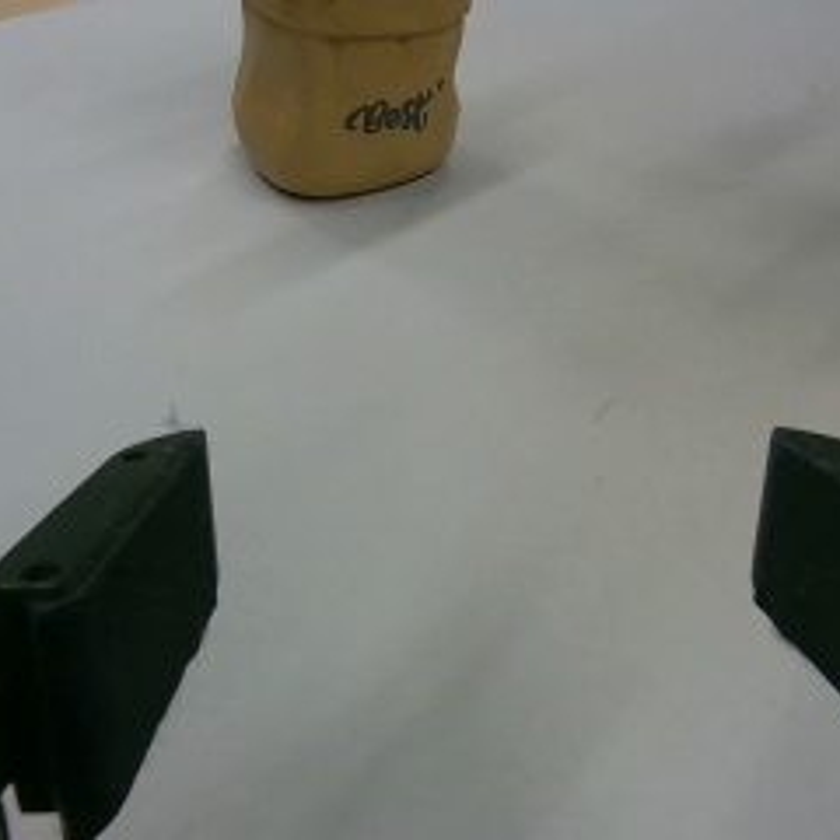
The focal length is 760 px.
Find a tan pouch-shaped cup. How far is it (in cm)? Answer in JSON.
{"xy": [348, 92], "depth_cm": 24.5}
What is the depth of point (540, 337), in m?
0.239
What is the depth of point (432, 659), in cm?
16.5
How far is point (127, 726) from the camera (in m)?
0.073
